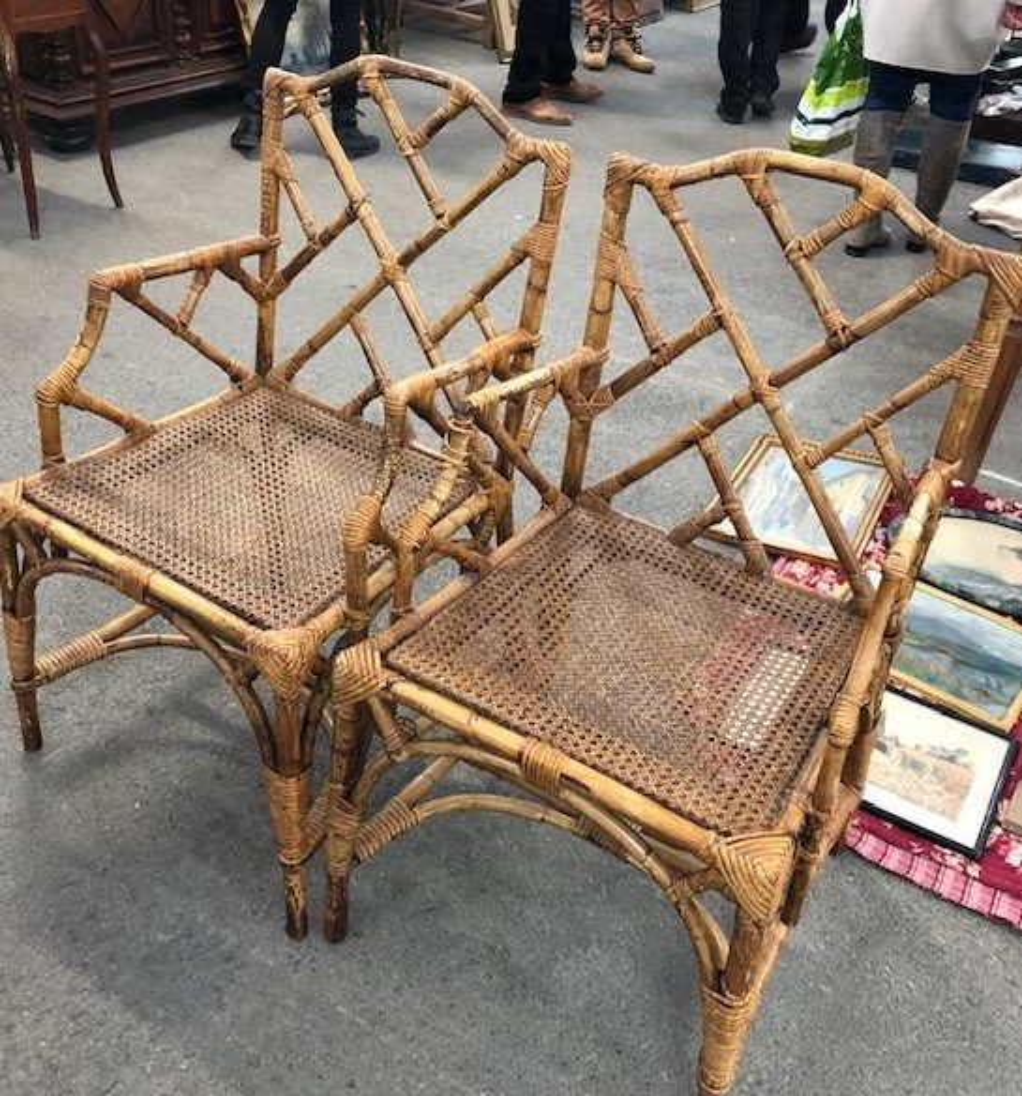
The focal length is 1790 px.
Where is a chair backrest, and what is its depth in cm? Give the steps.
Position in the image: (381, 241)
Edges: (269, 72), (531, 361)
Apparent size = sqrt((531 - 269)^2 + (361 - 72)^2) = 390 px
Physical size: about 56.2 cm
Distance from the camera = focal length * physical size / apparent size = 1790 * 56.2 / 390 = 257.9 cm
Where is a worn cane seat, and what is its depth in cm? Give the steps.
Position in the image: (647, 665)
Edges: (441, 612), (824, 714)
Apparent size = sqrt((824 - 441)^2 + (714 - 612)^2) = 396 px
Physical size: about 50.5 cm
Distance from the camera = focal length * physical size / apparent size = 1790 * 50.5 / 396 = 228.3 cm
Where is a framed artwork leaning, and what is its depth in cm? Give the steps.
Position in the image: (794, 502)
Edges: (707, 530), (886, 498)
Apparent size = sqrt((886 - 707)^2 + (530 - 498)^2) = 182 px
Physical size: about 33.5 cm
Distance from the camera = focal length * physical size / apparent size = 1790 * 33.5 / 182 = 329.5 cm
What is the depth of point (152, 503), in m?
2.46
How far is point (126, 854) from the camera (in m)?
2.55
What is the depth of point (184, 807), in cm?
262.8
